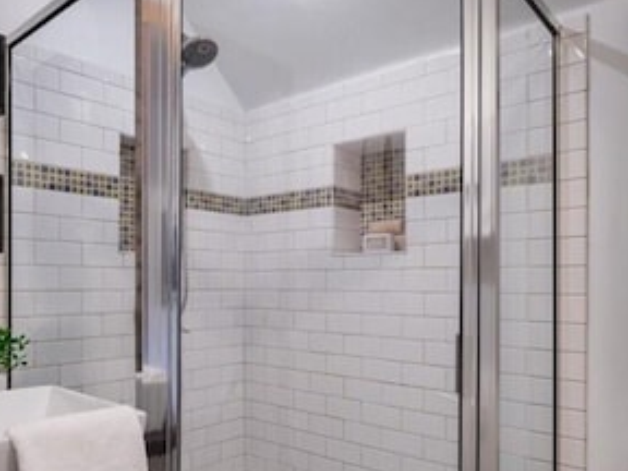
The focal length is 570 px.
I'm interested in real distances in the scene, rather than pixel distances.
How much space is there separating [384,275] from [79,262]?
0.99 m

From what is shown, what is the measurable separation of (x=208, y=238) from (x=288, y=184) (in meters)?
0.46

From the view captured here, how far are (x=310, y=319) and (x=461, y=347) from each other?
65cm

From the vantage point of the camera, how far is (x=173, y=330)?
1.32 meters

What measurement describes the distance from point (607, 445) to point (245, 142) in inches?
56.9

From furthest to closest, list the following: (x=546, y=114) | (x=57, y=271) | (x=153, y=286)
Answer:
(x=546, y=114), (x=57, y=271), (x=153, y=286)

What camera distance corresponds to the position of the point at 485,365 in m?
1.43

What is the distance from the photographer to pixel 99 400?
1251mm

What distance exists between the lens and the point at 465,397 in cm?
144

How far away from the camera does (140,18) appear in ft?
4.54

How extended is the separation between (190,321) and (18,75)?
0.99 m

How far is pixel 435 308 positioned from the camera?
1742 millimetres

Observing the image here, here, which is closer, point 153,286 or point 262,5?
point 153,286

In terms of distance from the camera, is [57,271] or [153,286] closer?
[153,286]

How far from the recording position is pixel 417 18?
1707mm

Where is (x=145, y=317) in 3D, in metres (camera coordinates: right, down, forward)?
(-0.40, 0.20, 1.30)

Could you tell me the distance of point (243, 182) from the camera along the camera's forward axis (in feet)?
5.79

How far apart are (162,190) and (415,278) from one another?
893 millimetres

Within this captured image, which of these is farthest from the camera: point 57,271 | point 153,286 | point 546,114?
point 546,114

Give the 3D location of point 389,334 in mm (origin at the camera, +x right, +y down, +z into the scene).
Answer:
(245, 348, 1943)

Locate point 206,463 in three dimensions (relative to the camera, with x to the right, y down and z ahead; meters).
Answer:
(-0.33, 0.68, 1.60)

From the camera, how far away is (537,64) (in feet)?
6.14

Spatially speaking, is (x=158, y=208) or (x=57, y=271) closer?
(x=158, y=208)
